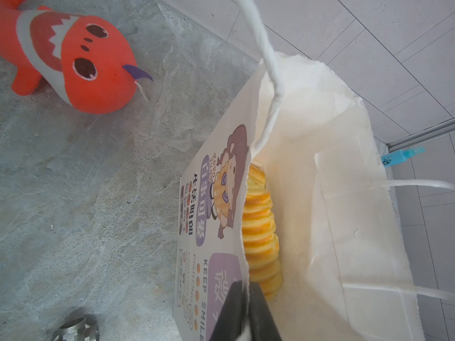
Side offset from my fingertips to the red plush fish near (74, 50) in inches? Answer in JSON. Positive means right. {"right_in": -7.9}
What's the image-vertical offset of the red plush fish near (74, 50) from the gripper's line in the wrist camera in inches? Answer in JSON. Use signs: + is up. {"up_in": 4.6}
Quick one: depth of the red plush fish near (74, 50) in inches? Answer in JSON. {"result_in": 8.9}
